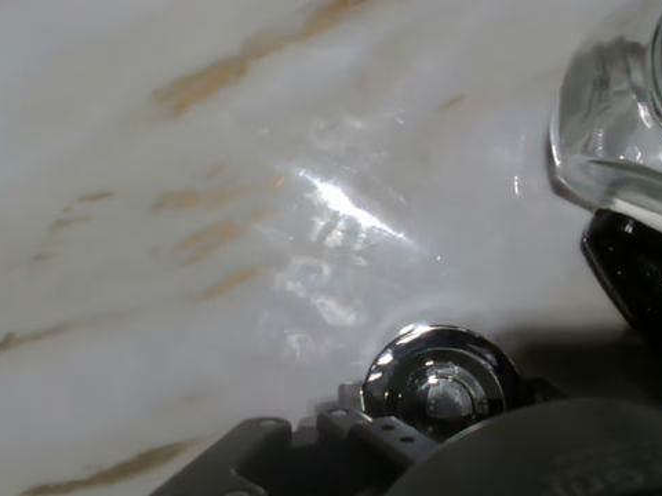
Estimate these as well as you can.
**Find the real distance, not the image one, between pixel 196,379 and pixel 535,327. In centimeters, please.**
12.7 centimeters

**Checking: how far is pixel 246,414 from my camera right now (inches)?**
9.2 inches

